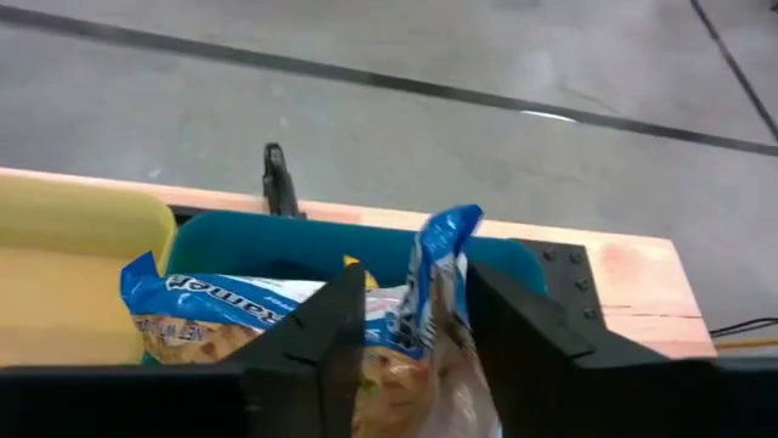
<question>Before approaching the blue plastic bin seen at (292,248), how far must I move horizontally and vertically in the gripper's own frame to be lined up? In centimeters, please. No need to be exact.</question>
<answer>6 to the left, 3 down</answer>
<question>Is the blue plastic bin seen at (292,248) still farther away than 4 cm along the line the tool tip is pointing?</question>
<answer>yes</answer>
